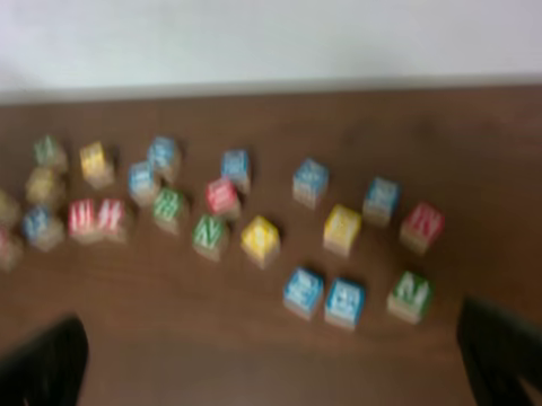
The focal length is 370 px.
[INFO] the yellow-faced cube at (343, 223) breadth: 33 millimeters.
